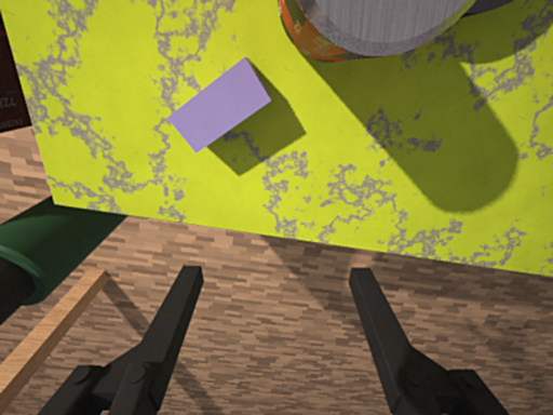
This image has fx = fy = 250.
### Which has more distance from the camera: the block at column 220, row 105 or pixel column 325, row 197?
Of pixel column 325, row 197 and the block at column 220, row 105, the more remote from the camera is pixel column 325, row 197.

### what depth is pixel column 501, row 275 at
Pixel column 501, row 275 sits 1.21 metres from the camera.

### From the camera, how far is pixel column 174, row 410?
Pixel column 174, row 410 has a depth from the camera of 1.85 metres.

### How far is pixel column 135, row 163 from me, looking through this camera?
Pixel column 135, row 163 appears at a camera distance of 0.23 metres.

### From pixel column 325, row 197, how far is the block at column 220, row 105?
The block at column 220, row 105 lies at a distance from pixel column 325, row 197 of about 0.12 metres.

